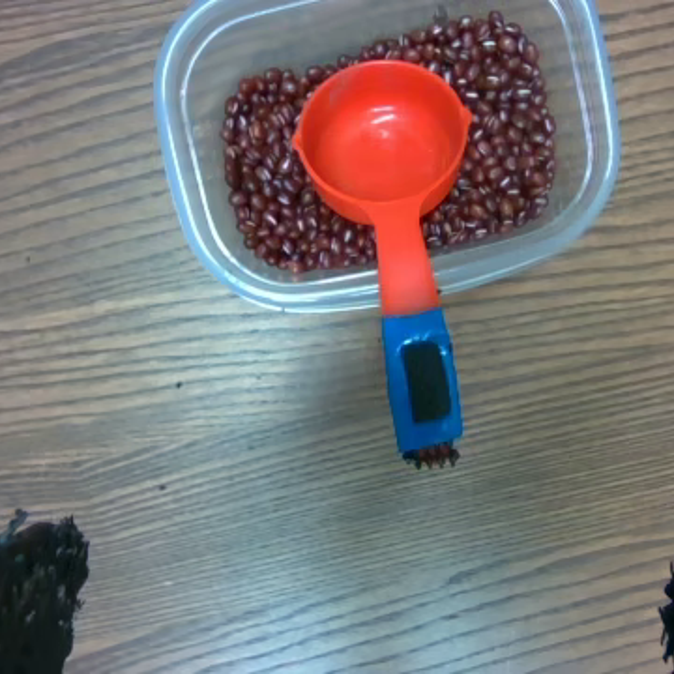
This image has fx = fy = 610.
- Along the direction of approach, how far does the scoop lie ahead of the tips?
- Along the gripper's pointing direction, the scoop lies ahead of the fingertips by 196 millimeters.
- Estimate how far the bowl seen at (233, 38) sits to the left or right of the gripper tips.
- The arm's lateral step to align the jaws with the bowl is 56 millimeters to the left.
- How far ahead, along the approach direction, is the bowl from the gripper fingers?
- The fingertips would draw level with the bowl after a forward move of 173 millimeters.
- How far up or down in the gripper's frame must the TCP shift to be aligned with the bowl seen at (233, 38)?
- The up/down offset of the bowl seen at (233, 38) from the tool axis, in the end effector's frame, is 78 millimeters up.
